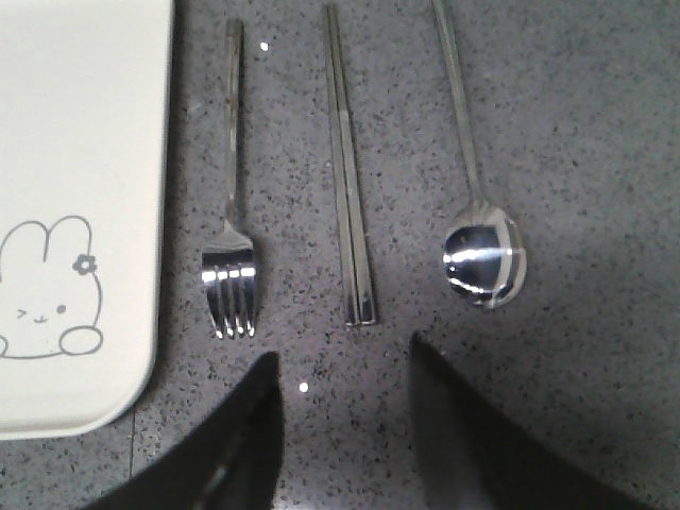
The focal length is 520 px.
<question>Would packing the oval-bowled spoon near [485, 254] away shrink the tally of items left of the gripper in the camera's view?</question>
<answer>No</answer>
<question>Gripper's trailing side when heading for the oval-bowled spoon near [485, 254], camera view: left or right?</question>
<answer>Left</answer>
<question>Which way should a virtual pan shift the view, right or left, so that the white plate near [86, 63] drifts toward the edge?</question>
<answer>Right</answer>
